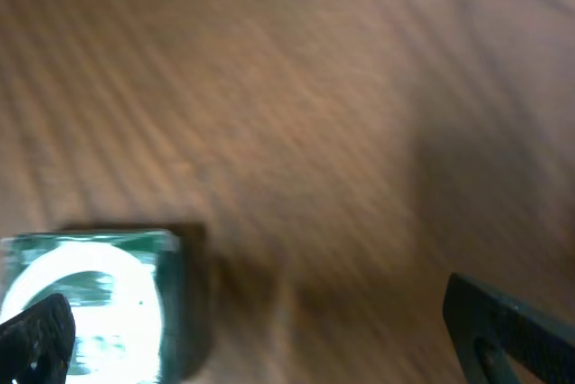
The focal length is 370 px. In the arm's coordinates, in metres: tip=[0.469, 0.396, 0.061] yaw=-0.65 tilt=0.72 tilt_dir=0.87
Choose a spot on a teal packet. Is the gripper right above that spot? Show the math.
Teal packet: at (114, 272)
Going straight down, the gripper lands at: (241, 308)
Offset right in the picture ≈ -0.047 m
Offset up in the picture ≈ 0.013 m
Picture right, in the arm's axes = (cos(yaw), sin(yaw)) = (cos(-0.65), sin(-0.65)) = (0.796, -0.605)
Picture up, in the arm's axes = (-sin(yaw), cos(yaw)) = (0.605, 0.796)
Move = offset right * picture right + offset up * picture up = -0.047 * (0.796, -0.605) + 0.013 * (0.605, 0.796) = (-0.030, 0.039) m
Target = tip + move = (0.469, 0.396) + (-0.030, 0.039) = (0.439, 0.435) m
Distance to move = sqrt((-0.030)^2 + 0.039^2) = 0.049 m
Lined up (within 0.02 m)? 0.049 >= 0.02, so no
